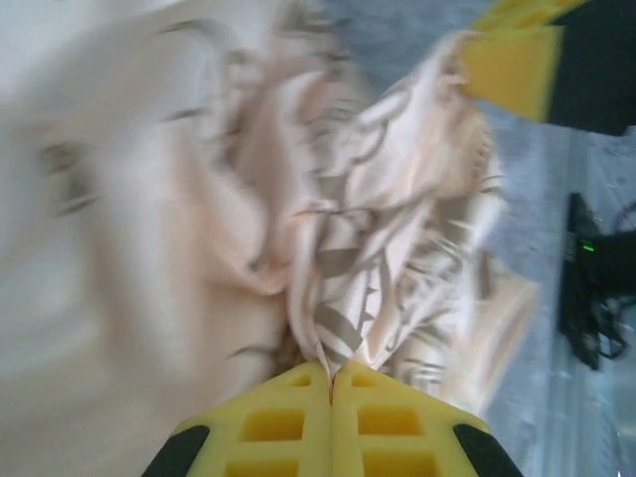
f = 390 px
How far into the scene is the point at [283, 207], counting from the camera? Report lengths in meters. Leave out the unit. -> 0.105
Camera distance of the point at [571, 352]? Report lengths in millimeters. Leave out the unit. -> 328
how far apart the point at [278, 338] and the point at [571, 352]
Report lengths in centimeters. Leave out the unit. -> 31.8
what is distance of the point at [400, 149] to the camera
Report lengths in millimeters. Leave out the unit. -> 125
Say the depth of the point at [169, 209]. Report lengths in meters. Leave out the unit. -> 0.104
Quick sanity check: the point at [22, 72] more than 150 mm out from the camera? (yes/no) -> No
